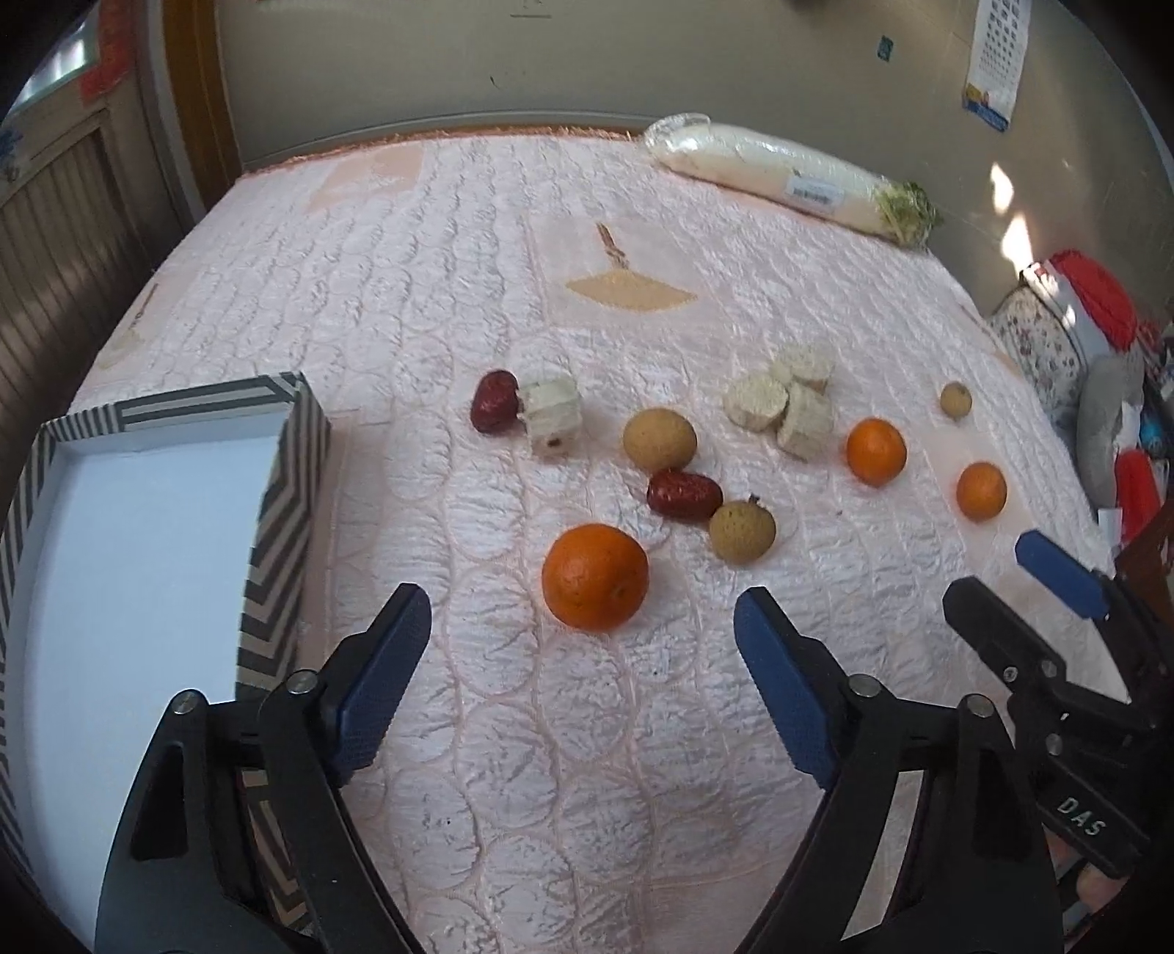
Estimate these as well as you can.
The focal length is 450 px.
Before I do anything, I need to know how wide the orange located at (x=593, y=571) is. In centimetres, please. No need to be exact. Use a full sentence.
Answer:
To grasp the orange located at (x=593, y=571), the gripper must open about 3 centimeters.
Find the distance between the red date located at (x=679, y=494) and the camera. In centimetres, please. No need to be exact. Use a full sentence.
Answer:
The z-distance from the camera to the red date located at (x=679, y=494) is 16 centimeters.
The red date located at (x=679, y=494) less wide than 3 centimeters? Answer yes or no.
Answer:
yes
